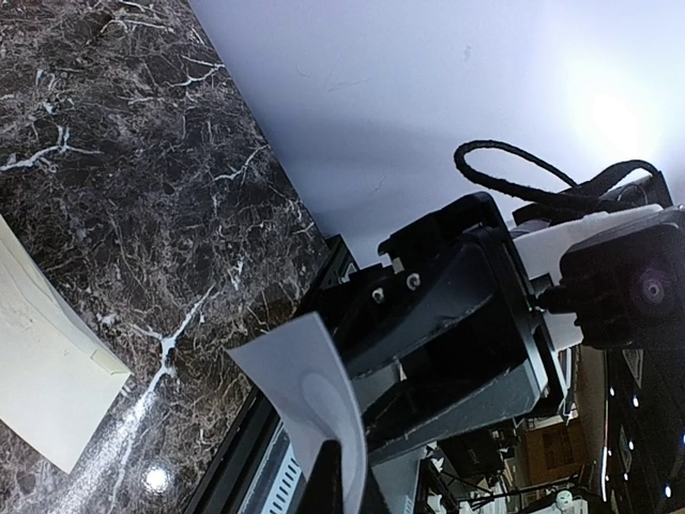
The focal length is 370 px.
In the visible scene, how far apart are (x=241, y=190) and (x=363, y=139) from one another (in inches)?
10.87

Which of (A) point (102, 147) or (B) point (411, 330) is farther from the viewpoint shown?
(A) point (102, 147)

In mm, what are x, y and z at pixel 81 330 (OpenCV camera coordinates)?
(-206, 59, 248)

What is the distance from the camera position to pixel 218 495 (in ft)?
0.218

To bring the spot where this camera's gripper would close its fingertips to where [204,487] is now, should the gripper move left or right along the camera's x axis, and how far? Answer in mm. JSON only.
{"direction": "left", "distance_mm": 30}

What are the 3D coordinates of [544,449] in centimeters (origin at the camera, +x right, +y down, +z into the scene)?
(332.4, 300.6, 459.6)

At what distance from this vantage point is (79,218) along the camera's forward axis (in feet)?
0.906

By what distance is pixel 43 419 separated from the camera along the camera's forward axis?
0.627ft

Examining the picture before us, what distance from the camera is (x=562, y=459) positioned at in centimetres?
434.7

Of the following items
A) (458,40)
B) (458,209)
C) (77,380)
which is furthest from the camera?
(458,40)

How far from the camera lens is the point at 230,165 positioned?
20.21 inches

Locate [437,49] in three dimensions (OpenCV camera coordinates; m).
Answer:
(0.184, -0.369, 0.561)

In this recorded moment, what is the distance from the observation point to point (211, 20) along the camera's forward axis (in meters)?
0.613

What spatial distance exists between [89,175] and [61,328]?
153 millimetres

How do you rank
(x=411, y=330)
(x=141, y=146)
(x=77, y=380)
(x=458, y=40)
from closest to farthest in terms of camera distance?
(x=411, y=330), (x=77, y=380), (x=141, y=146), (x=458, y=40)

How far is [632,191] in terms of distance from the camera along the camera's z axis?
0.145m

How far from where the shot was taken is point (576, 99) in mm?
530

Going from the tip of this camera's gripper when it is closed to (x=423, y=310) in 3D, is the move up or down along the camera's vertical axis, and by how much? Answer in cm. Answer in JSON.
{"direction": "up", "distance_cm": 3.7}

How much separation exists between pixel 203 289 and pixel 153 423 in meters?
0.162

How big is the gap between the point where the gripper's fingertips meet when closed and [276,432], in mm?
356

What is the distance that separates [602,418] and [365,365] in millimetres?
6626

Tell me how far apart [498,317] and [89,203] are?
34.1 cm

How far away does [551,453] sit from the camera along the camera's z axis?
449.1cm

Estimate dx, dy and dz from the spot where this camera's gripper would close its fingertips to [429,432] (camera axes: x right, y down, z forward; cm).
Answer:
(2.9, 0.2, 1.5)

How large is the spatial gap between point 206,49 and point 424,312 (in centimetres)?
62.8

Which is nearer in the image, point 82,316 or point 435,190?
point 82,316
